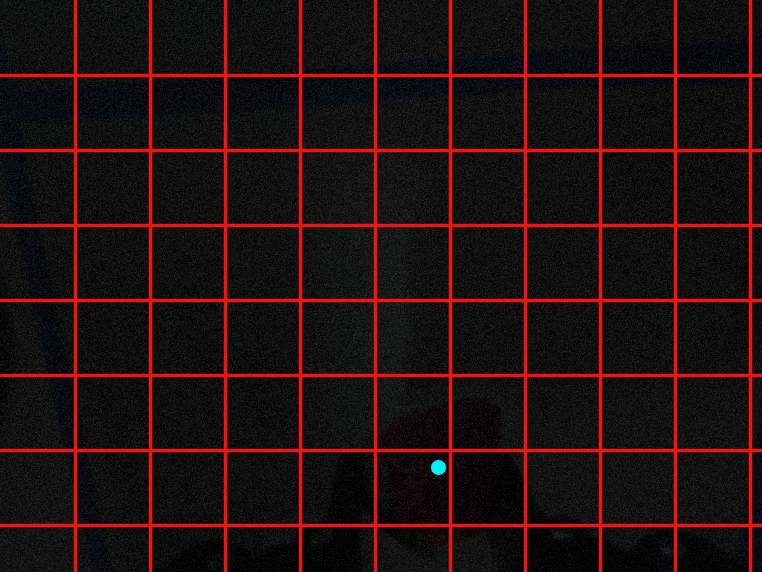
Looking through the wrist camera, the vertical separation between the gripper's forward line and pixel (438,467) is 0.017 m up.
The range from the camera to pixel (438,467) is 0.133 m.
